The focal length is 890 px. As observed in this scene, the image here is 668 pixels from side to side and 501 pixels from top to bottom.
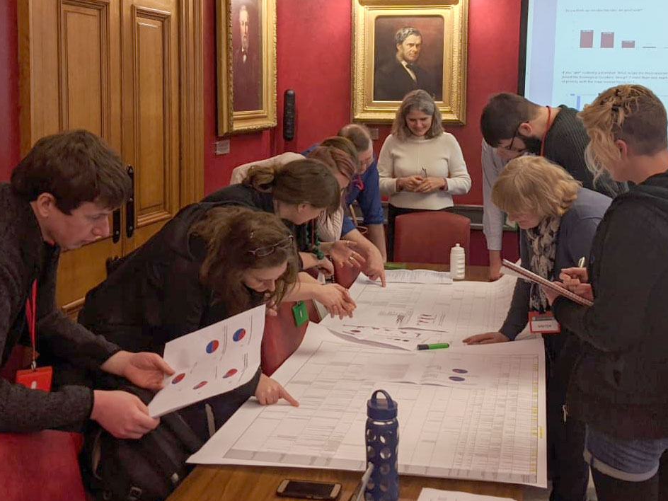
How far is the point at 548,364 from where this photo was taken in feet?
8.79

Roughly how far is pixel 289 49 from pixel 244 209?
424 centimetres

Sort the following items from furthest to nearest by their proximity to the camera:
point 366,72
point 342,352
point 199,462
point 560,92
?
1. point 366,72
2. point 560,92
3. point 342,352
4. point 199,462

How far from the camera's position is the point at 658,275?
1.74 metres

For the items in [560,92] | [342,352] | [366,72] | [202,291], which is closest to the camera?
[202,291]

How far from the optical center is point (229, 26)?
198 inches

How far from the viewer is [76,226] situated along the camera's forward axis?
5.32ft

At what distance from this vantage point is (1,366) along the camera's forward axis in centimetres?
155

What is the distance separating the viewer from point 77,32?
352 cm

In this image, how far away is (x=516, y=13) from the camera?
5.88 m

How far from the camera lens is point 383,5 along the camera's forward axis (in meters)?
6.04

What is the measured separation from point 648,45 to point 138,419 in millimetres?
4290

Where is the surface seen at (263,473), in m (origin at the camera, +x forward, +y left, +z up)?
(1.69, 0.13, -0.42)

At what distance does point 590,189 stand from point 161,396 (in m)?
1.86

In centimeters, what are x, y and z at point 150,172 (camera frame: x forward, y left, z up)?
(429, 89, 38)

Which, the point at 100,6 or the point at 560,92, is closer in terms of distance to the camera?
the point at 100,6

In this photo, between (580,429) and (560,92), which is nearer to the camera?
(580,429)

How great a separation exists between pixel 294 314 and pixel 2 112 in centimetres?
136

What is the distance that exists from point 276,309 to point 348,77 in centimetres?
417

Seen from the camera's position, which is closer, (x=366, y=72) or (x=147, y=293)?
(x=147, y=293)

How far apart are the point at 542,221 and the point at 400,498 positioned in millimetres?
1183

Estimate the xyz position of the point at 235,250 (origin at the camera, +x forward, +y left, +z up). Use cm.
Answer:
(206, 23, 0)

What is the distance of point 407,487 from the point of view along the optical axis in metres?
1.64
